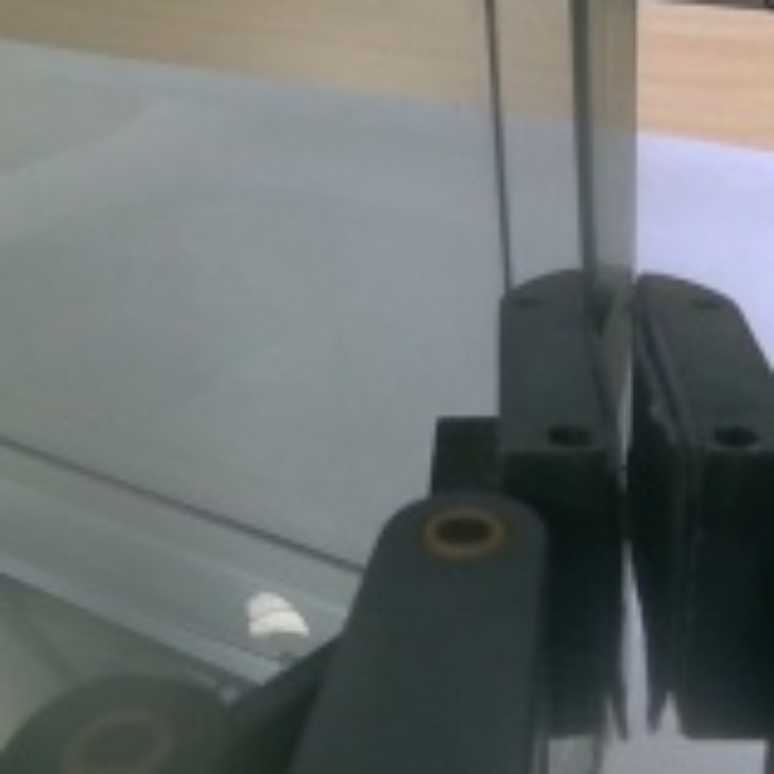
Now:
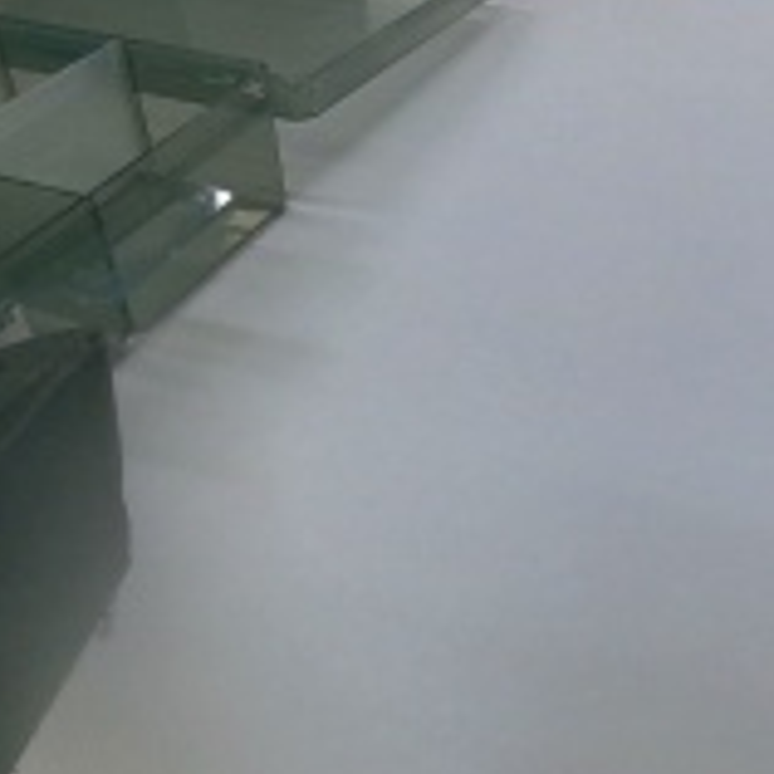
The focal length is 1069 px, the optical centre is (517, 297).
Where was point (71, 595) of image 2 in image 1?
on the gripper
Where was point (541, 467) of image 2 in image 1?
out of view
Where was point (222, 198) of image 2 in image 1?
out of view
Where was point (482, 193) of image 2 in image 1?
out of view
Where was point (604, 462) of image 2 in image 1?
out of view
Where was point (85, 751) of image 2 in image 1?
out of view
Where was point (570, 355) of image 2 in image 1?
out of view
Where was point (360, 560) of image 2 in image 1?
out of view
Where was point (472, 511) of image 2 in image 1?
out of view
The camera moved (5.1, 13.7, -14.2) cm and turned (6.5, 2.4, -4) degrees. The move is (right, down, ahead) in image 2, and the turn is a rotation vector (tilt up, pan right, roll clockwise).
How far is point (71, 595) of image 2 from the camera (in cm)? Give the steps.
In image 1: it moves with the camera, so can't triangulate
Depth by eye ≈ 7.5 cm
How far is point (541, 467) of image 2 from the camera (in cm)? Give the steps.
In image 1: out of view, so can't triangulate
Depth by eye ≈ 20.8 cm
